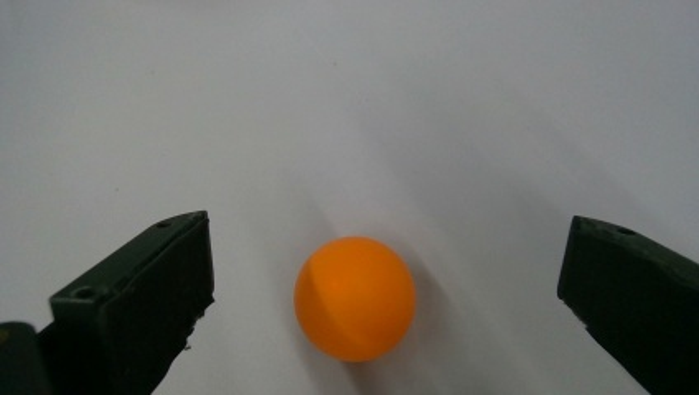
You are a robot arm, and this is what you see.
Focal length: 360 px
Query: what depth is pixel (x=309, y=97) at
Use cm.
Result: It's roughly 18.4 cm from the lens.
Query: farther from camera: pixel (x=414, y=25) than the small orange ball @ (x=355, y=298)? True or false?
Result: true
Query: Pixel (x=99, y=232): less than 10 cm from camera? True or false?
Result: false
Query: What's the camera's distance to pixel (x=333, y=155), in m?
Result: Maybe 0.169 m.
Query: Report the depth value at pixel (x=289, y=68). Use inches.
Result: Approximately 7.6 in.
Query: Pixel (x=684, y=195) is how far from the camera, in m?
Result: Depth: 0.146 m.
